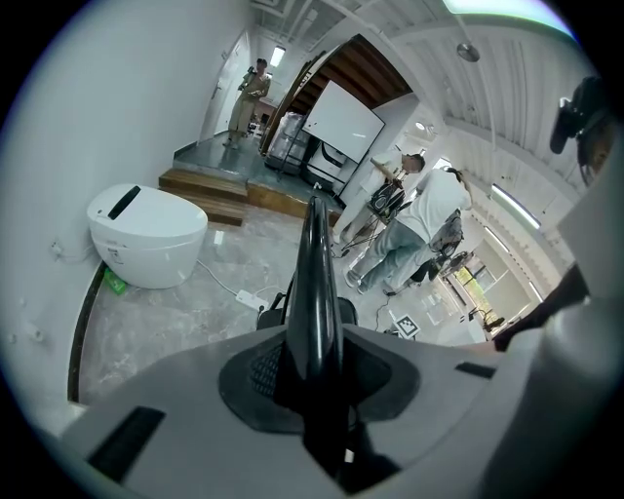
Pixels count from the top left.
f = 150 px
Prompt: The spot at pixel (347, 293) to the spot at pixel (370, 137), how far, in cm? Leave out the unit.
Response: 259.7

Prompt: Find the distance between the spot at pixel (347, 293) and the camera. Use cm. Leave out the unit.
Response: 155.6

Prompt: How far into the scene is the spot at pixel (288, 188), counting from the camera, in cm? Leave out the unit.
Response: 208.9

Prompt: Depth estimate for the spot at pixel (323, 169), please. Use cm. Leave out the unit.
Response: 265.7

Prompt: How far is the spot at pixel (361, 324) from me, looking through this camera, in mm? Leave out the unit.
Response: 1332

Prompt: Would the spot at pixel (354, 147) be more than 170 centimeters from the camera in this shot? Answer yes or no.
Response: Yes

